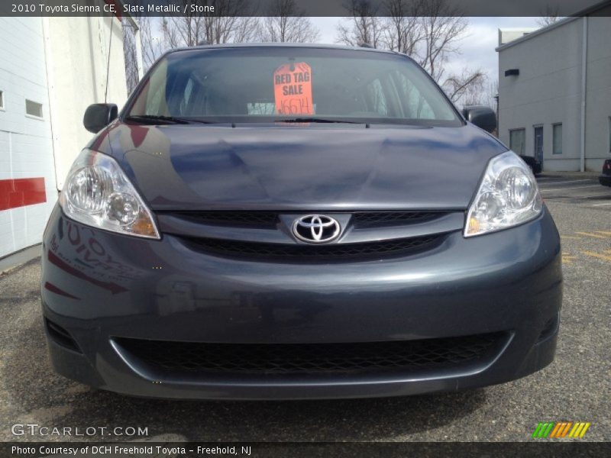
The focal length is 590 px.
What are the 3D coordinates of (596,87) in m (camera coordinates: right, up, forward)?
(10.85, 5.27, 22.00)

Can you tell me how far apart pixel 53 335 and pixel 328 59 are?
1991 millimetres

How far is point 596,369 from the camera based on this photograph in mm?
2518

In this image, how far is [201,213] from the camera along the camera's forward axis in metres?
1.81

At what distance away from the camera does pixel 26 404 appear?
2.25m

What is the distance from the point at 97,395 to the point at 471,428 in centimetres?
139

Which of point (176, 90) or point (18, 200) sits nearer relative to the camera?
point (176, 90)

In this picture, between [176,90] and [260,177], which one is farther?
[176,90]

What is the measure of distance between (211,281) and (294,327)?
0.27 metres

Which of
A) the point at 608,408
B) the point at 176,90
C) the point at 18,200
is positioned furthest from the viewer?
the point at 18,200

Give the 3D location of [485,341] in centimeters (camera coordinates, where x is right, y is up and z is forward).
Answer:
(56, -35, 184)

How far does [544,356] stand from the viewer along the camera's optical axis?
74.7 inches

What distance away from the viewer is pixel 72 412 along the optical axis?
2.13 m

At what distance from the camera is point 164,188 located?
1.88 meters

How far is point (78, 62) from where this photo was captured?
28.9 feet

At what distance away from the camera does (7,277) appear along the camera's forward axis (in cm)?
482

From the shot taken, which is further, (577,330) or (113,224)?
(577,330)

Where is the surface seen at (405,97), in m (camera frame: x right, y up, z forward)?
(0.50, 0.67, 2.99)

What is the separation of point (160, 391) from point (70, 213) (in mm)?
667

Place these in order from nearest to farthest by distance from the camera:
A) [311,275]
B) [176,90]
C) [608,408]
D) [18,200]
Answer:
[311,275] < [608,408] < [176,90] < [18,200]

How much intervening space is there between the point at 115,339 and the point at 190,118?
1.17 meters

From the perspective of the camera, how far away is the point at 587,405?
2158 mm

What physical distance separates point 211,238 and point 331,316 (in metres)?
0.42
